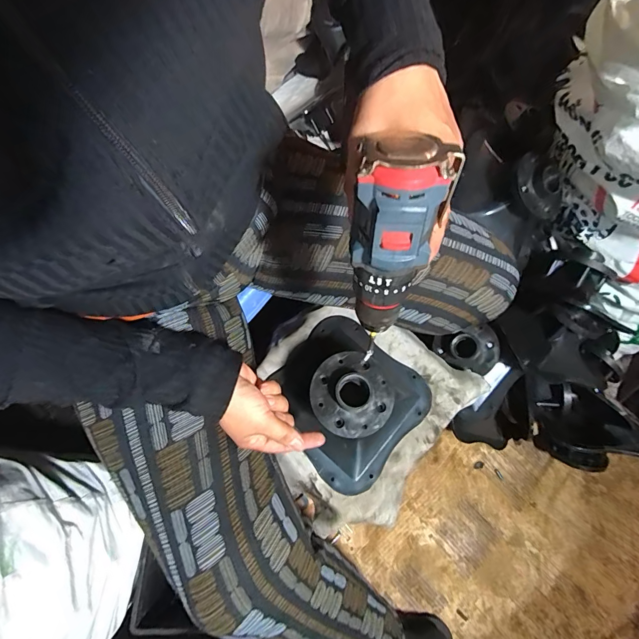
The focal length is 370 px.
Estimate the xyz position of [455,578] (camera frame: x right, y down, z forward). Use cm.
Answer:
(23.8, 45.5, 64.6)

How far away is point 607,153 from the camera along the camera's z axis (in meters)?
0.420

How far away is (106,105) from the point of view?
180mm

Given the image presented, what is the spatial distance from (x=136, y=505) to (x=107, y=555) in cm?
18.7

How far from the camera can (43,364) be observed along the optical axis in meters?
0.305

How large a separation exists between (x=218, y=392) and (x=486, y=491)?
23.52 inches

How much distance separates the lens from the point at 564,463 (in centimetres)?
71.1

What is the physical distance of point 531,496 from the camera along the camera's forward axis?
0.694m

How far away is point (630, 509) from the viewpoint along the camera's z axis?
655 mm

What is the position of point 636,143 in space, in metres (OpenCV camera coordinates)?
(0.337, -0.188, 0.391)

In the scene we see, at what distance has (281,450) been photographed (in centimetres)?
39.3

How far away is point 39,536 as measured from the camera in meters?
0.398

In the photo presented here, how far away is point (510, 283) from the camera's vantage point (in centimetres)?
45.8

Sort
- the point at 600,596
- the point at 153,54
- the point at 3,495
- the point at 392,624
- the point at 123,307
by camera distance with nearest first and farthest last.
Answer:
the point at 153,54 → the point at 123,307 → the point at 3,495 → the point at 392,624 → the point at 600,596

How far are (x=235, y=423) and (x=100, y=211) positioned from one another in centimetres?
22.3

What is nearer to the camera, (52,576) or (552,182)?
(52,576)

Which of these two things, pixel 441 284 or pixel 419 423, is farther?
pixel 419 423

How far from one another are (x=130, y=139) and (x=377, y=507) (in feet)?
1.505

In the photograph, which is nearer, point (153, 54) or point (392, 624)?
point (153, 54)

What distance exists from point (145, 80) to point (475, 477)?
76.5 centimetres

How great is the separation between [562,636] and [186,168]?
33.49 inches

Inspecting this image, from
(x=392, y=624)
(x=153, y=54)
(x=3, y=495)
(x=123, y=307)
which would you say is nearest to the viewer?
(x=153, y=54)

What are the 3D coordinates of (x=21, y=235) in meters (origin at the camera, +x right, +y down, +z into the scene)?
(-0.152, -0.043, 0.188)
